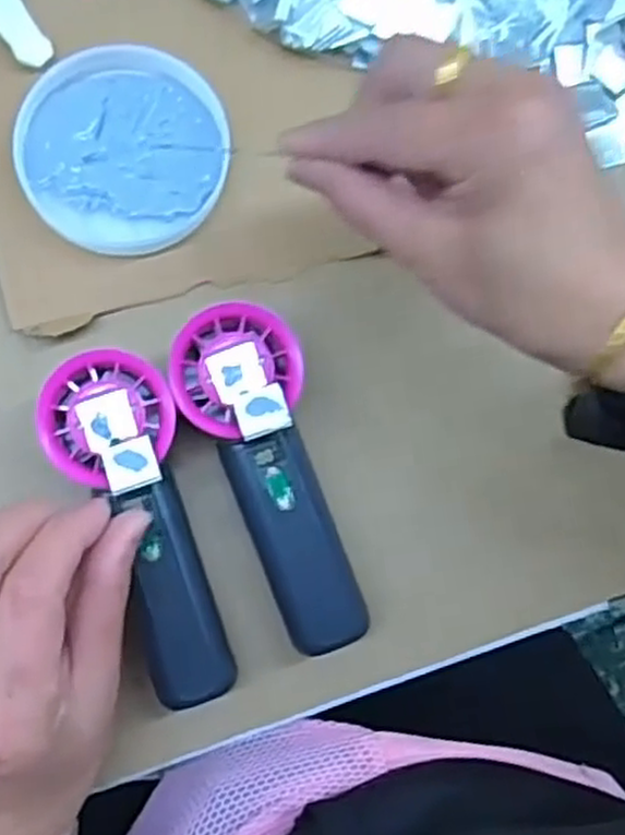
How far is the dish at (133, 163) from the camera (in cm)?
40.2
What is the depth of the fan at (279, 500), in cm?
36.4
